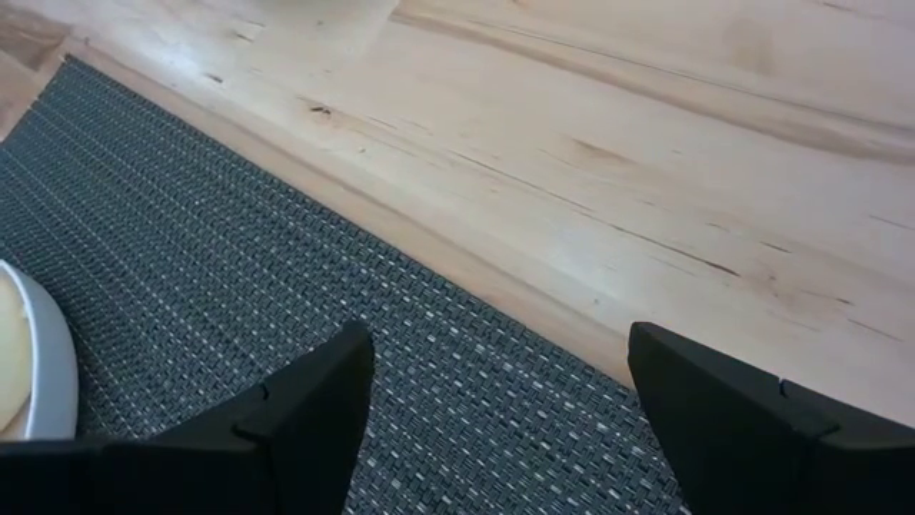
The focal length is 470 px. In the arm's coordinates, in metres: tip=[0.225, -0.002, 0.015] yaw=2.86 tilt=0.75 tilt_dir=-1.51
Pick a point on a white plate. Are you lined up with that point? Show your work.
White plate: at (46, 419)
Where the gripper would land if lowered vertically: (529, 358)
Gap right in the picture ≈ -0.178 m
Gap up in the picture ≈ -0.017 m
Picture right, in the arm's axes = (cos(yaw), sin(yaw)) = (cos(2.86), sin(2.86)) = (-0.961, 0.278)
Picture up, in the arm's axes = (-sin(yaw), cos(yaw)) = (-0.278, -0.961)
Move = gap right * picture right + gap up * picture up = -0.178 * (-0.961, 0.278) + (-0.017) * (-0.278, -0.961) = (0.176, -0.033) m
Target = tip + move = (0.225, -0.002) + (0.176, -0.033) = (0.401, -0.035) m
Length of the move = sqrt(0.176^2 + (-0.033)^2) = 0.179 m
Lined up (within 0.02 m)? 0.179 >= 0.02, so no
